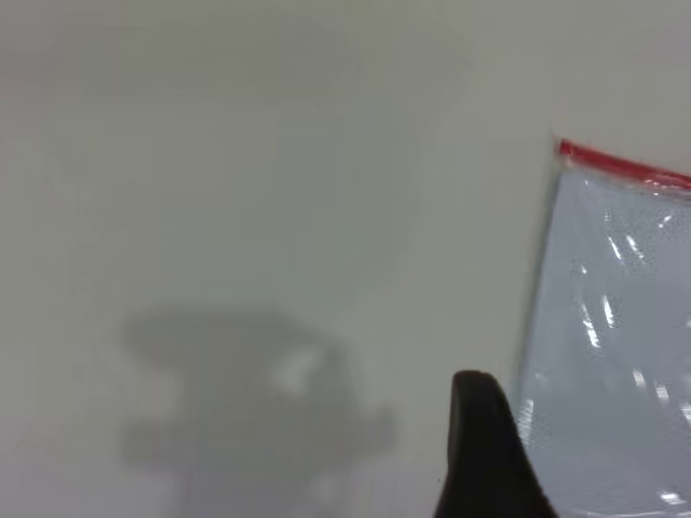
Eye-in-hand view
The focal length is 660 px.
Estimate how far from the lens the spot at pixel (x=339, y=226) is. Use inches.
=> 16.8 inches
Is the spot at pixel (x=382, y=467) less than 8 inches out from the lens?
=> nope
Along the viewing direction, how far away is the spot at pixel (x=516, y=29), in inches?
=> 18.3 inches
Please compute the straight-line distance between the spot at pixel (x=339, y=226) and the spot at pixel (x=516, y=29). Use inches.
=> 7.5 inches
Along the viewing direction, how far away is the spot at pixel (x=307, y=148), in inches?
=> 17.0 inches
